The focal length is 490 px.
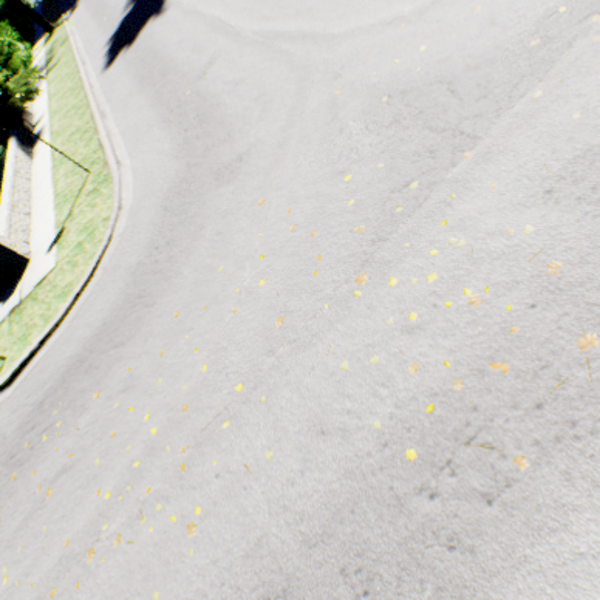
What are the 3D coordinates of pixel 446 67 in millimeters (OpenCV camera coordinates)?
(1884, -3003, 5954)

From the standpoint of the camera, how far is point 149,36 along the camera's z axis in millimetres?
15985

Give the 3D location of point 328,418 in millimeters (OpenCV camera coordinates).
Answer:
(277, 1076, 4842)

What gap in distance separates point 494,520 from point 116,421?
4983 mm

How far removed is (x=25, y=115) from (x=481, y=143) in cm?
2066

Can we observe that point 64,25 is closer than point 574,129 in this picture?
No

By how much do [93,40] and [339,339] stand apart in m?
23.0

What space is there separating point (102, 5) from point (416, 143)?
89.2 feet

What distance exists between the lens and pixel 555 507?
3.43 m

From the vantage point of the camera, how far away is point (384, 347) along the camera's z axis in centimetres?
478

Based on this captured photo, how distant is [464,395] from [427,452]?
1.77ft

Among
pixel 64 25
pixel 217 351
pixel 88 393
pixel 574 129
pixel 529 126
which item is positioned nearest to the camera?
pixel 574 129

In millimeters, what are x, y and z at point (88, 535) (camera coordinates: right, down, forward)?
(-2415, 2651, 6234)

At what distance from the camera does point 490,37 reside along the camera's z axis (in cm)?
567

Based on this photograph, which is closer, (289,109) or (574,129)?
(574,129)

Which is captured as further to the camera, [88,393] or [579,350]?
[88,393]

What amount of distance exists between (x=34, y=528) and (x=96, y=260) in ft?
14.8

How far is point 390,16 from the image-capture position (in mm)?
7286

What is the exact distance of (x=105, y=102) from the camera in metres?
15.2

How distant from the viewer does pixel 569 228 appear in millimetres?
4098

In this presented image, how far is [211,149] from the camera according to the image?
29.5ft

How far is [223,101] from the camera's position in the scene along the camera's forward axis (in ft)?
31.7

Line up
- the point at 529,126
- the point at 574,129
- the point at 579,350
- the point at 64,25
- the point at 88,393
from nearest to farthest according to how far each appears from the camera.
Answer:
the point at 579,350 → the point at 574,129 → the point at 529,126 → the point at 88,393 → the point at 64,25
